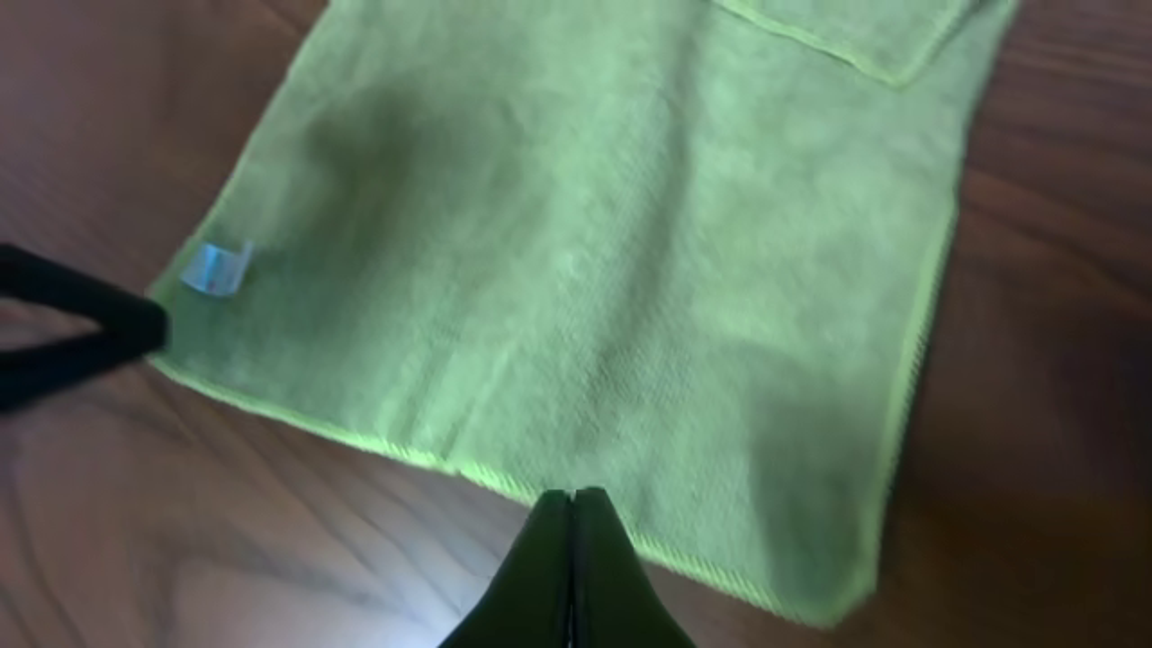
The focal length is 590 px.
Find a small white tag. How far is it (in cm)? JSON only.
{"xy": [213, 272], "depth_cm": 24.3}
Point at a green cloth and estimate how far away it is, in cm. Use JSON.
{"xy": [589, 206], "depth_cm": 21.2}
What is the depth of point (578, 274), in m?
0.202
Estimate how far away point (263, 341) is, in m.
0.232
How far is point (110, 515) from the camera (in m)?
0.221
